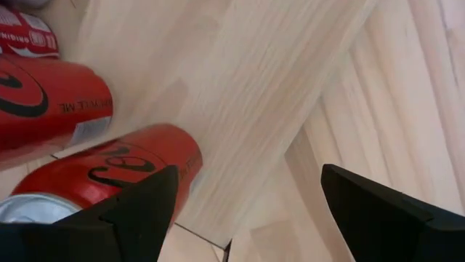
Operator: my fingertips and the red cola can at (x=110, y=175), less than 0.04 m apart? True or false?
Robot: False
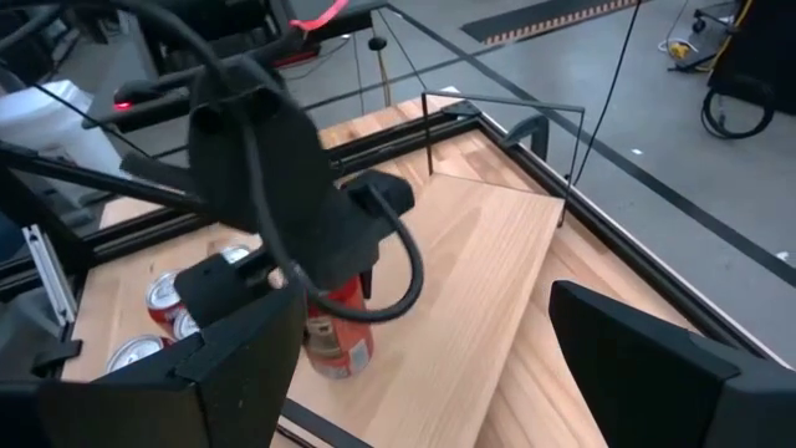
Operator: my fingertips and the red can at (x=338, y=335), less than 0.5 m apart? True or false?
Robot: True
